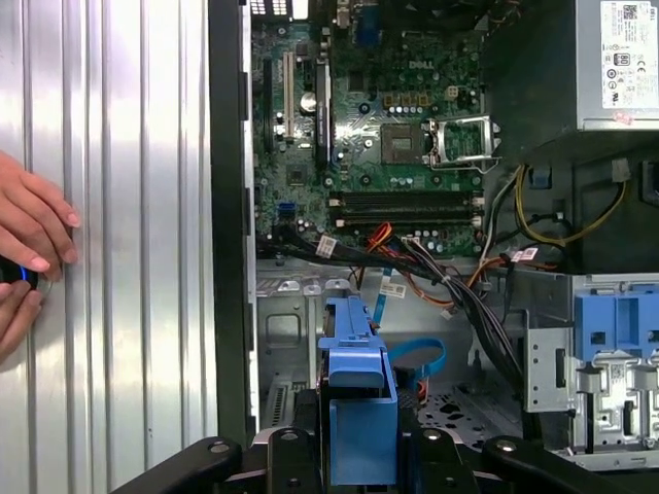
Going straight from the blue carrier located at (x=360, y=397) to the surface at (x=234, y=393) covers 16.1 centimetres.
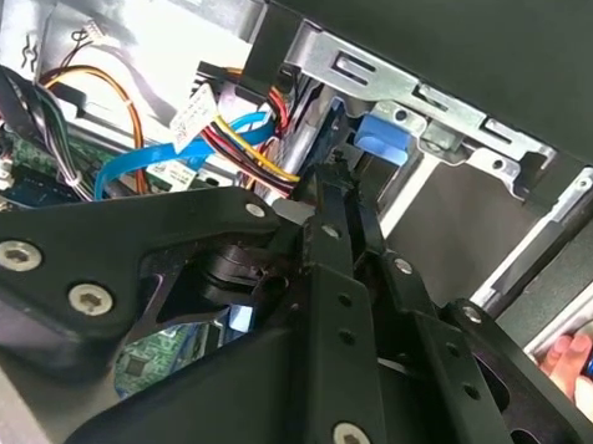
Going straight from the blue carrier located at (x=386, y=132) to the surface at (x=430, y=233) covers 13.0 centimetres.
